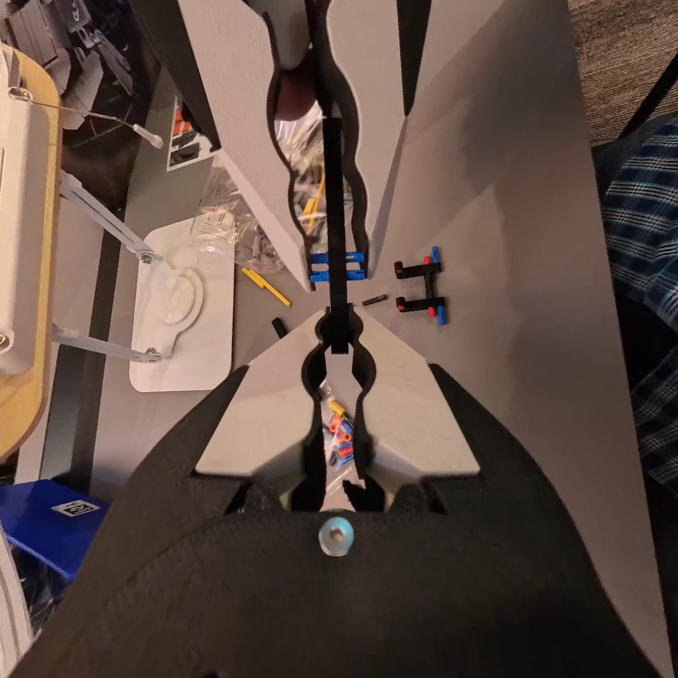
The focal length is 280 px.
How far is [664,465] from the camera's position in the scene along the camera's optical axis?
211 millimetres

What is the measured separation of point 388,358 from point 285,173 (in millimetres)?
79

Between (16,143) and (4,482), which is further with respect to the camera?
(4,482)

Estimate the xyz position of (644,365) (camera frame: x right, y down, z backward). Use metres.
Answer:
(0.249, 0.021, -0.232)

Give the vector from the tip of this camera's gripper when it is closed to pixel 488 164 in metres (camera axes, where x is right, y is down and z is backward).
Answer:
(0.134, -0.141, -0.103)

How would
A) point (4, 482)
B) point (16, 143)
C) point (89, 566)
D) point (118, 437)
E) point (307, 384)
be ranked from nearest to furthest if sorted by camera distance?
point (89, 566), point (307, 384), point (16, 143), point (118, 437), point (4, 482)

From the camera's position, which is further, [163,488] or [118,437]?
[118,437]

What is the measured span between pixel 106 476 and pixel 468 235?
1.681 feet

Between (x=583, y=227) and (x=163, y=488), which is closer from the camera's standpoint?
(x=163, y=488)

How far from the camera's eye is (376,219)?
11.9 centimetres

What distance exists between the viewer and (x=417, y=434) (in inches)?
2.81

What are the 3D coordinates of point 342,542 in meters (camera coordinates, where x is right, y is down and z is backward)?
(0.001, 0.037, -0.052)

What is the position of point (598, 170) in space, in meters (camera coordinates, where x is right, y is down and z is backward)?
(0.238, -0.155, -0.261)

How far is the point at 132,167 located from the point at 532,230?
559mm

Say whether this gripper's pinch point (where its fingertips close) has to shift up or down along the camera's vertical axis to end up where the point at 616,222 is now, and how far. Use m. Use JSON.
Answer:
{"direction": "up", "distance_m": 0.084}

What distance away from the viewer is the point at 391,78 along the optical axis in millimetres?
101

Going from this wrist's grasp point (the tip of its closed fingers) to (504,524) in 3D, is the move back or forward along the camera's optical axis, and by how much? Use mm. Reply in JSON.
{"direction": "back", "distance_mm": 97}

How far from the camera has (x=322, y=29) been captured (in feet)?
0.305

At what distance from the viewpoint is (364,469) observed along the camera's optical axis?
2.95 inches

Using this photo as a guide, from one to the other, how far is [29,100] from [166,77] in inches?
13.63

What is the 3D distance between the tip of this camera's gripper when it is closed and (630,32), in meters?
1.419

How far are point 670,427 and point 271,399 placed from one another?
308 mm

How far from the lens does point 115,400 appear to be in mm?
386

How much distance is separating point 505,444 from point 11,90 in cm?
37.4

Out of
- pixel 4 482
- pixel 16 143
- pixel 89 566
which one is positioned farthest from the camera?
pixel 4 482

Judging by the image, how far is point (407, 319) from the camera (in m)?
0.261

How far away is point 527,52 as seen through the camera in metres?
0.257
